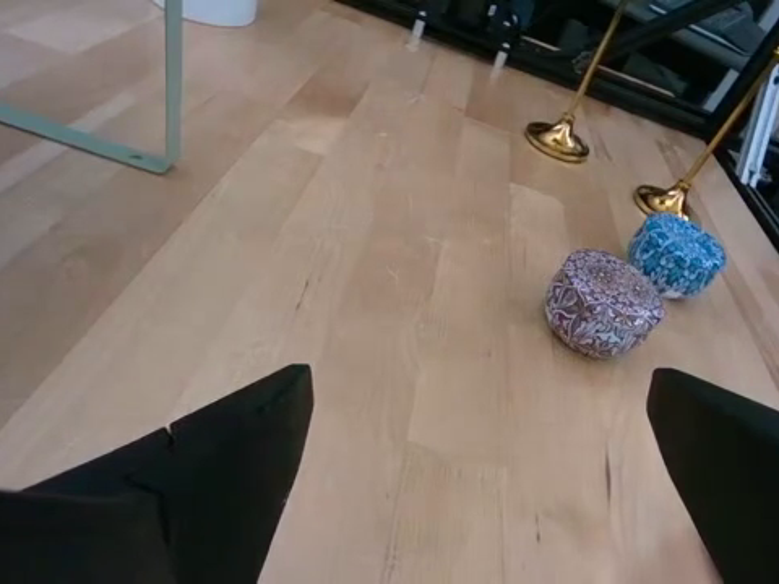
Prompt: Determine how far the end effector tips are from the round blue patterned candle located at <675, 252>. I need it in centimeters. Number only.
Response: 30.8

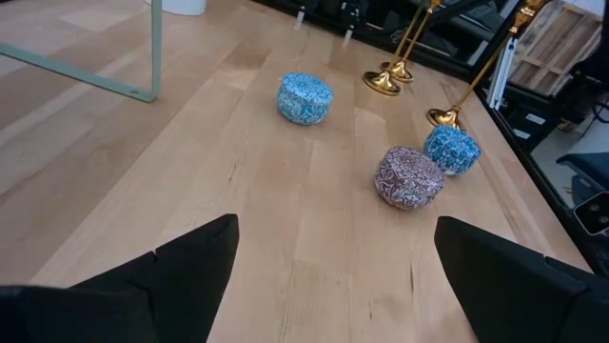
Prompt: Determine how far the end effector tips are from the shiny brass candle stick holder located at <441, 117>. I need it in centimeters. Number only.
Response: 44.5

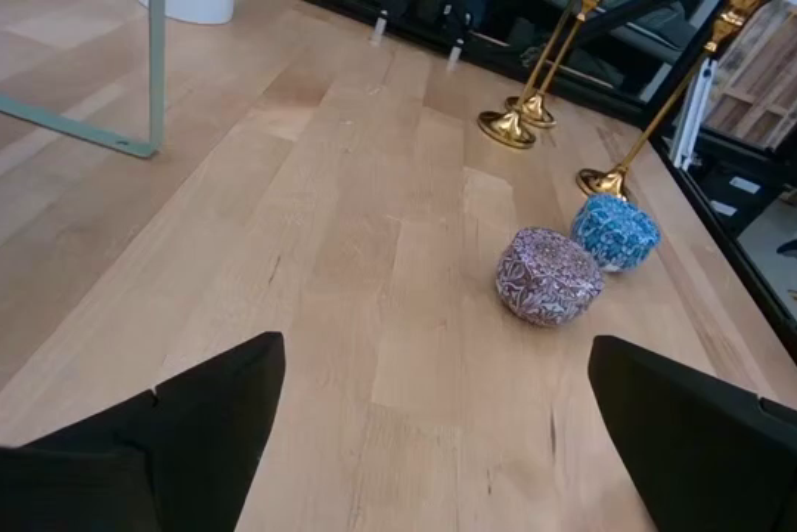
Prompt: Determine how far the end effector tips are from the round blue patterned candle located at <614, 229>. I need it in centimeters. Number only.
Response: 30.8

